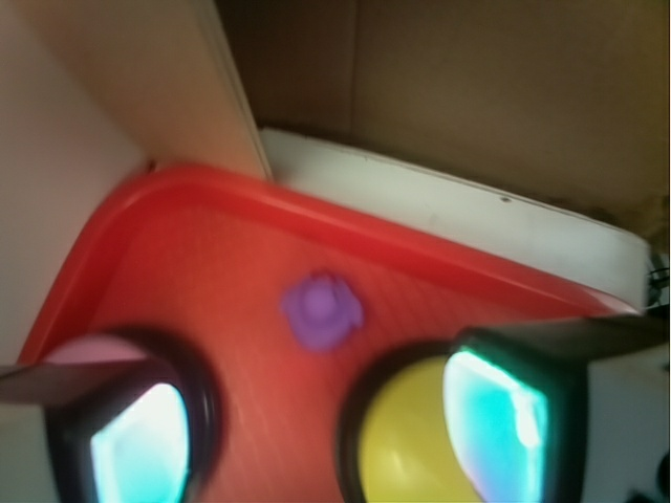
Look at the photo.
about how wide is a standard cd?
a standard cd is about 12 cm across.
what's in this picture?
a close-up view into a red tray with a small purple object in it, and parts of a gripper with glowing blue-green pads at the bottom.
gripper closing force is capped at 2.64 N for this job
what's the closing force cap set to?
it's capped at 2.64 N.
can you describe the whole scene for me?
the camera looks down at a red tray with a rounded corner, sitting next to some pale panels and a brownish surface. a small purple thing lies in the tray, and two dark-rimmed round items, one yellow and one pinkish, show near the bottom. gripper fingers with bright blue-green pads poke in from the lower left and right, and the image is a bit blurry.
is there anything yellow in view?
yes, there's a yellow round thing with a dark rim near the bottom.
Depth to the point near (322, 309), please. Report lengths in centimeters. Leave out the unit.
14
